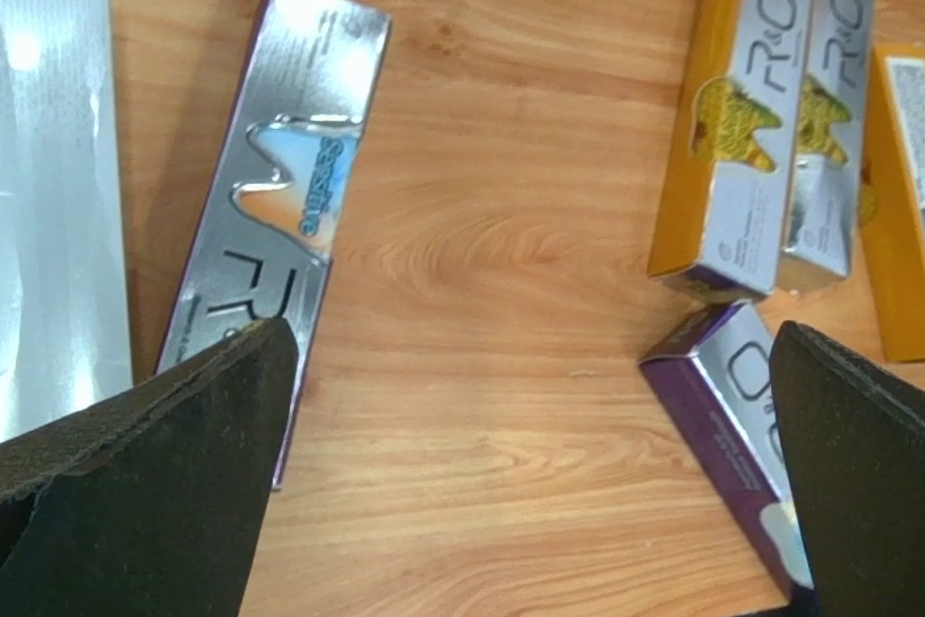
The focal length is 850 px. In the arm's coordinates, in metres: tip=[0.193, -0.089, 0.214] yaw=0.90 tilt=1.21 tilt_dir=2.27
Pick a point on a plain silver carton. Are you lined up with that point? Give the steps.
Plain silver carton: pixel (41, 200)
Going straight down, the gripper lands at: (280, 417)
Error right in the picture ≈ -0.088 m
Error up in the picture ≈ 0.056 m
Picture right, in the arm's axes = (cos(yaw), sin(yaw)) = (cos(0.90), sin(0.90)) = (0.622, 0.783)
Picture up, in the arm's axes = (-sin(yaw), cos(yaw)) = (-0.783, 0.622)
Move = error right * picture right + error up * picture up = -0.088 * (0.622, 0.783) + 0.056 * (-0.783, 0.622) = (-0.099, -0.034) m
New position = tip + move = (0.193, -0.089) + (-0.099, -0.034) = (0.094, -0.123) m
Length of the move = sqrt((-0.099)^2 + (-0.034)^2) = 0.105 m
Lined up (within 0.02 m)? 0.105 >= 0.02, so no
